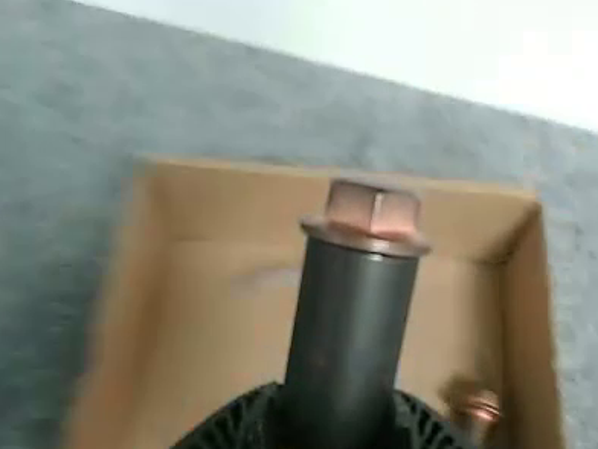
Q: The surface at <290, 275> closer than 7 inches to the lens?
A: no
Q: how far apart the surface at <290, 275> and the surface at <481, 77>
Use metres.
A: 0.157 metres
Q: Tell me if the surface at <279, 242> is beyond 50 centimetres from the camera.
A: no
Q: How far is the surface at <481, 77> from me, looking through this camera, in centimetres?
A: 36.9 centimetres
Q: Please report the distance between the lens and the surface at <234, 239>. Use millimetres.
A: 311 millimetres
